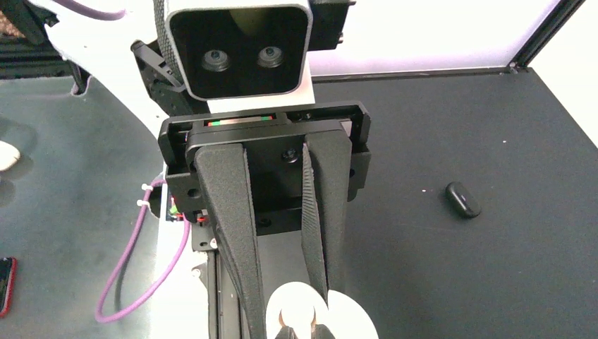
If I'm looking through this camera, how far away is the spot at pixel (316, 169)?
~127 mm
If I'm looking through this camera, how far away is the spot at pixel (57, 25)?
~321 mm
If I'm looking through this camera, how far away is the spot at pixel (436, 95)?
~656 mm
